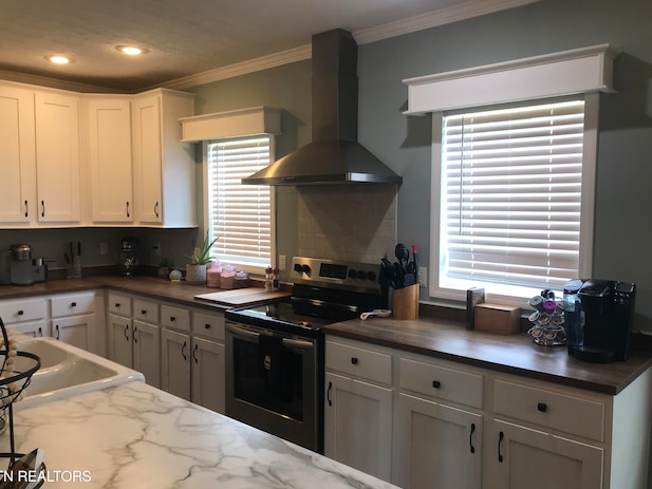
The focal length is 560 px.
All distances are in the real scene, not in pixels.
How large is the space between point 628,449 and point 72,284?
12.7 feet

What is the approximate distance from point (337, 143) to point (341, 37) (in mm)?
624

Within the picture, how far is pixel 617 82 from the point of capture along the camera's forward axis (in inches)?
97.1

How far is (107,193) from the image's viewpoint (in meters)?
4.63

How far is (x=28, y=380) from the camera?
1241 millimetres

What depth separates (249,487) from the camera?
1.12 meters

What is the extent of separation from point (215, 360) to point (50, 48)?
2323mm

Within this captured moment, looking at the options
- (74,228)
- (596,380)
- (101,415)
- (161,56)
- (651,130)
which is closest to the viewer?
(101,415)

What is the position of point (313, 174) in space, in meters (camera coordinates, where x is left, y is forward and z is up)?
(0.07, 3.08, 0.38)

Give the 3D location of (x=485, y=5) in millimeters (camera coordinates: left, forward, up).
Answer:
(-803, 2841, 1201)

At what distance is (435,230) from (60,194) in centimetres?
303

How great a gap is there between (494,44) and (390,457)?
2093mm

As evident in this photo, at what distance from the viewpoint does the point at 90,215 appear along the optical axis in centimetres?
464

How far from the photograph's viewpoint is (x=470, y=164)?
300cm

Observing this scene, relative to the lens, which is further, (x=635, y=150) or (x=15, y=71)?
(x=15, y=71)

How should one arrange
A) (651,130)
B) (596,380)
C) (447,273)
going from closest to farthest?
(596,380)
(651,130)
(447,273)

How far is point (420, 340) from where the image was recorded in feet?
8.46

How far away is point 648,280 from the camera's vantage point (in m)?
2.42

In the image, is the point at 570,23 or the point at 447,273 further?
the point at 447,273

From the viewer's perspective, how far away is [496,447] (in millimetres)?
2254

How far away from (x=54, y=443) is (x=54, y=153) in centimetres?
362

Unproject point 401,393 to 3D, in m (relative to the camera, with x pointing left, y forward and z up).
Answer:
(-0.34, 2.56, -0.68)

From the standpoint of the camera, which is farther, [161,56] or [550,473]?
[161,56]
